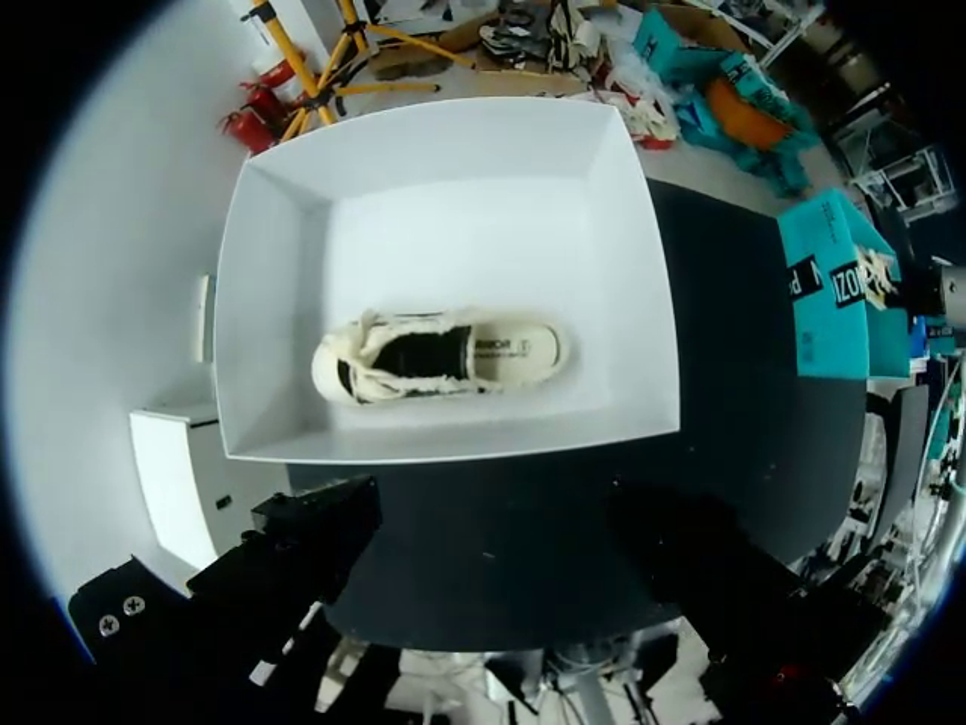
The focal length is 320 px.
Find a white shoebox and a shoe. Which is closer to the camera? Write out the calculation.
White shoebox: at (477, 203), depth ≈ 33.9 cm
Shoe: at (384, 358), depth ≈ 28.2 cm
Depths: 28.2 < 33.9
Closer to the camera: shoe
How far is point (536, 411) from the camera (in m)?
0.341
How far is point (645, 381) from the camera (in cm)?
25.6
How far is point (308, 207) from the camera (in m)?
0.334
